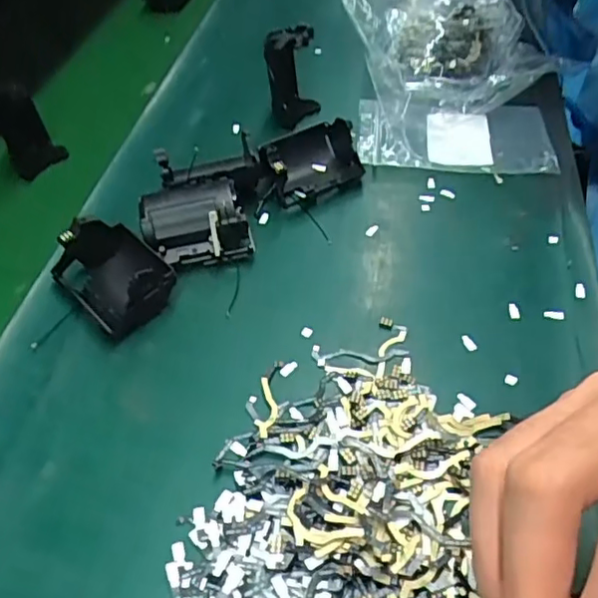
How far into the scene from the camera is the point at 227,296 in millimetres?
392

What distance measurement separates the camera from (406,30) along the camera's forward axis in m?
0.615

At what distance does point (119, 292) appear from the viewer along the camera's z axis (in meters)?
0.384

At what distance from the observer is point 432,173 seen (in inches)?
18.05

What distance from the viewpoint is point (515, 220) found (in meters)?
0.427

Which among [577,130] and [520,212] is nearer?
[520,212]

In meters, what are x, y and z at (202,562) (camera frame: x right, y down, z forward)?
(-0.044, 0.122, 0.281)

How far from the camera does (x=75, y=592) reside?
0.278 metres

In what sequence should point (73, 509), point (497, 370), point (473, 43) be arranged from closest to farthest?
point (73, 509) < point (497, 370) < point (473, 43)

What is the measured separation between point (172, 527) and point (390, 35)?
52.9 cm

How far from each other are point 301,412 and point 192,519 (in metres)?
0.079

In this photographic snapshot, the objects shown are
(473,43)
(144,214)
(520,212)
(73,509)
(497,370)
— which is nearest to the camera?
(73,509)

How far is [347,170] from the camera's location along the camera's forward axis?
1.519 ft

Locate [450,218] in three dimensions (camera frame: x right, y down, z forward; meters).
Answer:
(0.109, -0.058, 0.437)

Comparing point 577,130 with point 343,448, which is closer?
point 343,448

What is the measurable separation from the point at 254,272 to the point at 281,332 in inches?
2.25

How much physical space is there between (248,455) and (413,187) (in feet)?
0.805

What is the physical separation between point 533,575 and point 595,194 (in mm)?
590

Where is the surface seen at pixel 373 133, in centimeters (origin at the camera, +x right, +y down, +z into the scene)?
(5.9, -13.1, 48.0)

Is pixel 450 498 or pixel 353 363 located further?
pixel 353 363

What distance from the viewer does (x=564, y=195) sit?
0.440 metres

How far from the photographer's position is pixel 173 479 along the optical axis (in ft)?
1.033

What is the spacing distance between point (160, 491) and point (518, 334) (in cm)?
22.5
